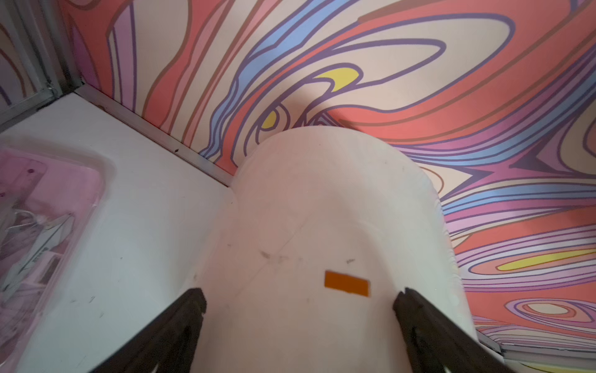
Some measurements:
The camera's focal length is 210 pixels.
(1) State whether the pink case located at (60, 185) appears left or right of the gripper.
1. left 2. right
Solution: 1
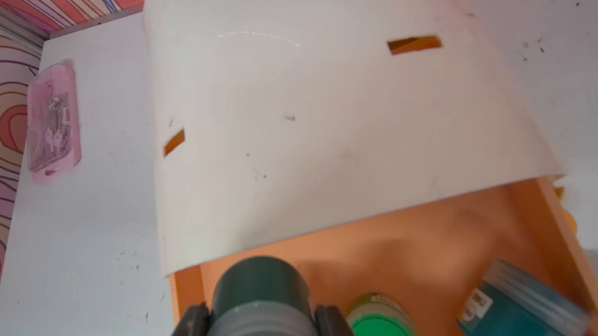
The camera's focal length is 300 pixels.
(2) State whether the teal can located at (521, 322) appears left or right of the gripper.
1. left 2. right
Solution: 2
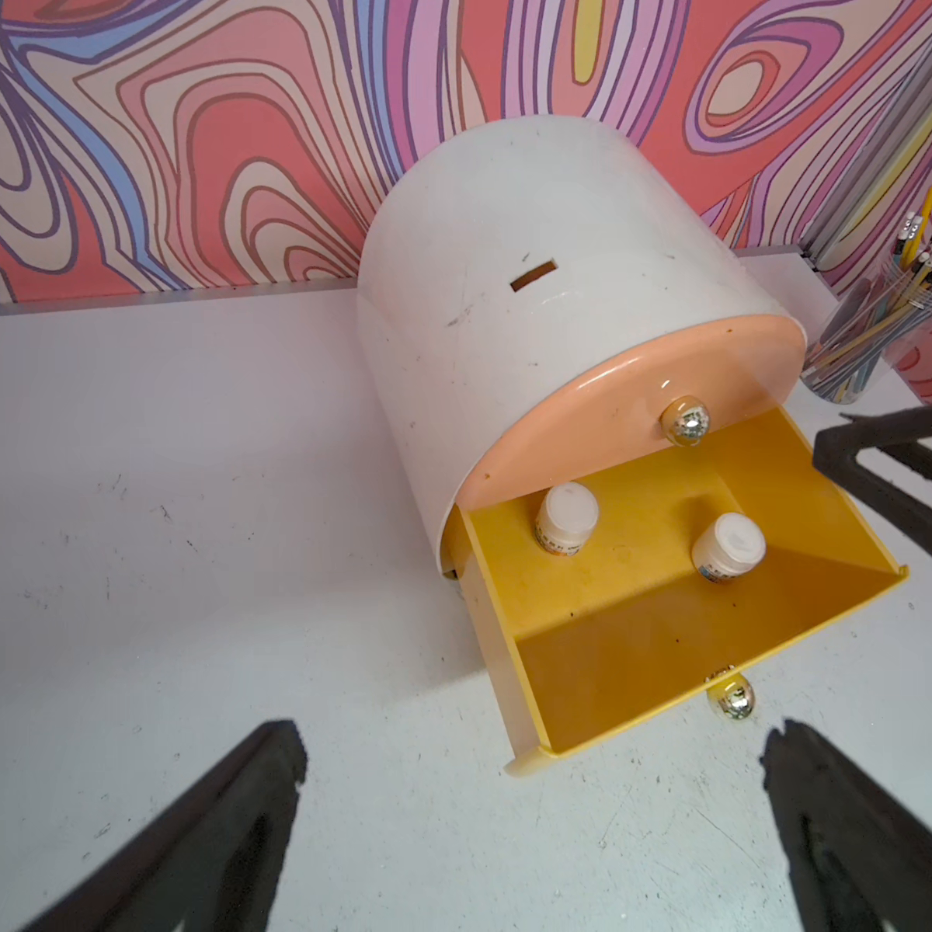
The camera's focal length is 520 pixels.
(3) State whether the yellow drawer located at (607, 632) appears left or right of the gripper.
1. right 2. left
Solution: 1
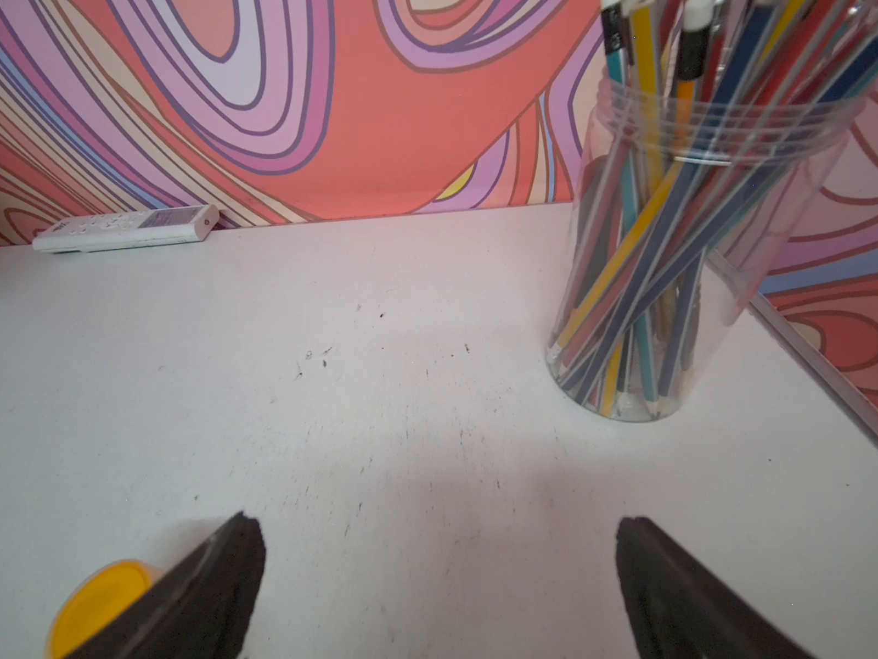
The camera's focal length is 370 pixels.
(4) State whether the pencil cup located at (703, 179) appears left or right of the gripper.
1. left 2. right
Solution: 2
